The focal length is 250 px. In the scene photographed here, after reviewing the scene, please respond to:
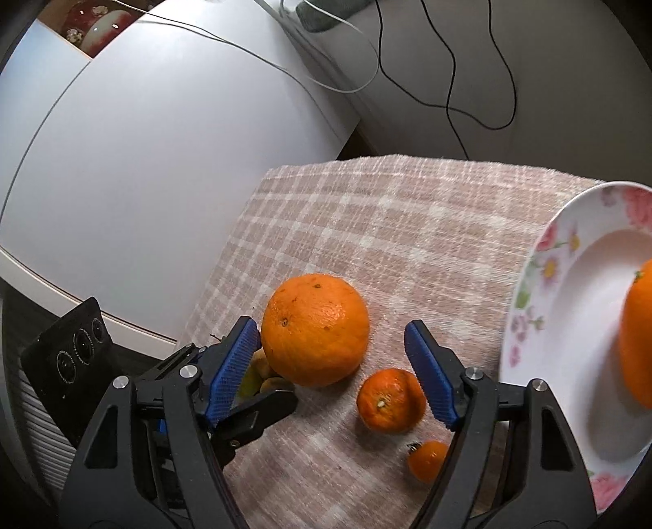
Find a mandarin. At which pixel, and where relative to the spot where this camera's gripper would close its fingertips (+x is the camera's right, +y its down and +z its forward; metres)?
(391,400), offset (0.031, 0.035, -0.022)

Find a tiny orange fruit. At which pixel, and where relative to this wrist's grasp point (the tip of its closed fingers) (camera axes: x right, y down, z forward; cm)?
(428, 460), offset (5.0, 6.6, -4.1)

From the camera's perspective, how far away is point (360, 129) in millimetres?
572

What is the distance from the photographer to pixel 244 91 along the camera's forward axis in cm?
35.1

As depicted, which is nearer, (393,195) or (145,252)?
(393,195)

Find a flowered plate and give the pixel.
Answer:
[542,326]

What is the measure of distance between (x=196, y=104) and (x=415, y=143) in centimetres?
45.3

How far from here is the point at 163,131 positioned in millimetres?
284

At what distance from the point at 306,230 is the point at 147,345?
1.102 feet

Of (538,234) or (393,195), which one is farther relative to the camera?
(393,195)

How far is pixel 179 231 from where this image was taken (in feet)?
1.117

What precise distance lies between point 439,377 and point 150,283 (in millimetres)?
401

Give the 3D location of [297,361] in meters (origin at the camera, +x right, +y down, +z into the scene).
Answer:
(-0.016, 0.057, 0.129)

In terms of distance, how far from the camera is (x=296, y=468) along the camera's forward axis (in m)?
0.139

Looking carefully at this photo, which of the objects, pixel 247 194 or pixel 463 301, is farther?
pixel 247 194

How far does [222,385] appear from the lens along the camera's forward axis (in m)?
0.072

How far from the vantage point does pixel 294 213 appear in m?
0.284

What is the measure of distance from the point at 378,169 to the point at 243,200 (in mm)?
259

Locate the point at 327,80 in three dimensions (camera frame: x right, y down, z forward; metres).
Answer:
(-0.001, -0.387, 0.451)

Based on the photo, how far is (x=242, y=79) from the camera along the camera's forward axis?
1.115 feet
